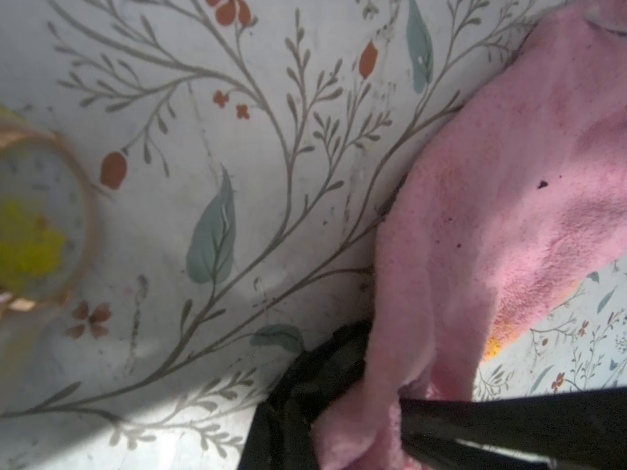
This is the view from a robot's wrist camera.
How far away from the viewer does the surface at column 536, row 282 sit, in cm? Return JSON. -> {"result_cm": 18}
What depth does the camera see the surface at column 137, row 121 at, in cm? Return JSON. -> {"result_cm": 7}
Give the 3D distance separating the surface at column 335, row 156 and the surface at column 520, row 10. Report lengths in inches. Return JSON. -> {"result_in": 4}
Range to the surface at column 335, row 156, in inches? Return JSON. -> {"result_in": 4}
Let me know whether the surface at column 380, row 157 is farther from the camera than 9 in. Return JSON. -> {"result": false}
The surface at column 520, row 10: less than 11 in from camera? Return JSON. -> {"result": true}
